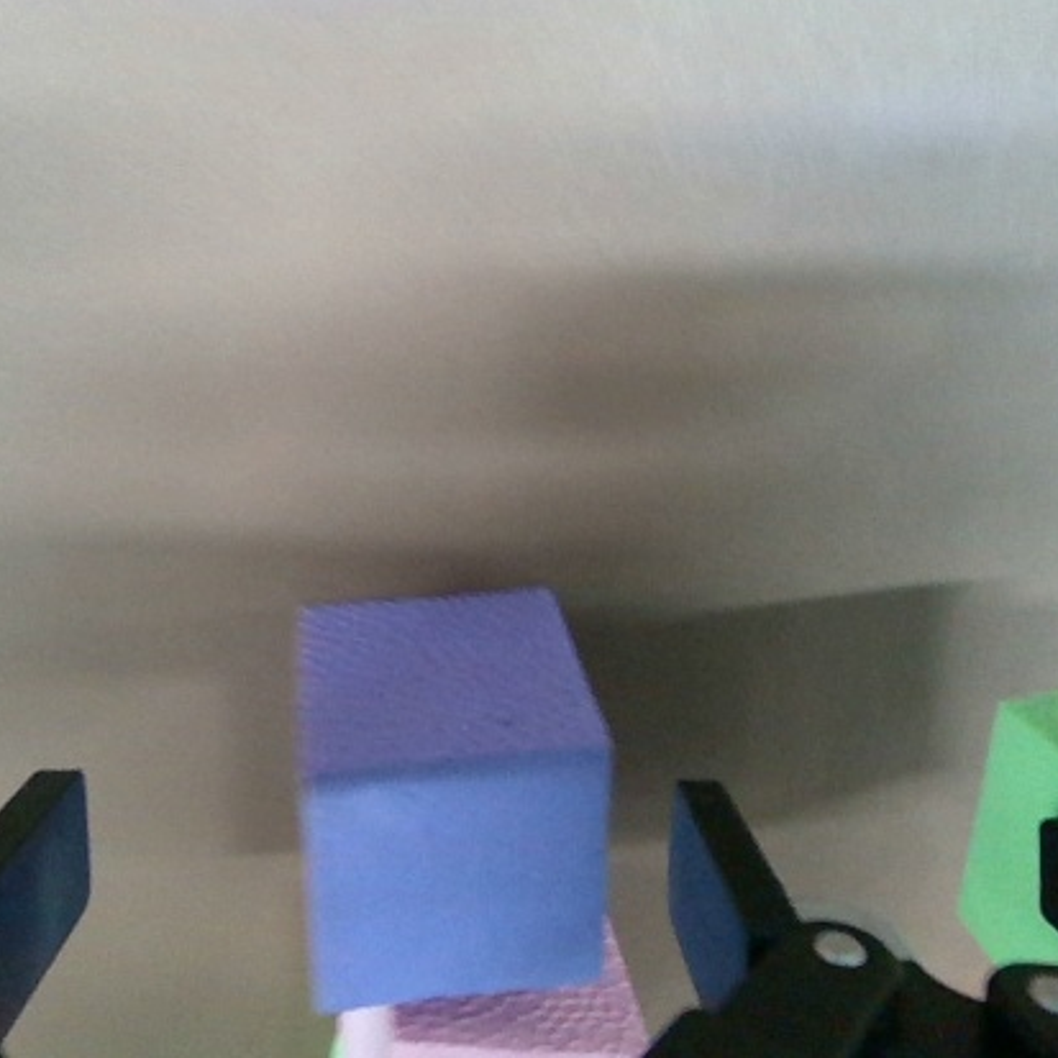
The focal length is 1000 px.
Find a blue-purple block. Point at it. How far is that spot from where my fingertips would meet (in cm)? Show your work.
Where the fingertips would meet: pixel (381, 829), depth ≈ 16.4 cm
Blue-purple block: pixel (454, 749), depth ≈ 17.6 cm
Ahead = object depth - fingertip depth = 17.6 - 16.4 = 1.2 cm
Right of the fingertips ≈ 1.2 cm
Down from the fingertips ≈ -1.0 cm
Straight-line distance = √(ahead² + right² + down²) = √(1.2² + 1.2² + (-1.0)²) = 2.0 cm
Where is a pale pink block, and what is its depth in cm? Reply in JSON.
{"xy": [585, 1020], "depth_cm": 21.0}
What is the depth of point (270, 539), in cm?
22.6
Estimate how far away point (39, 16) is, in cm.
18.3
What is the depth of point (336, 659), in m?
0.209
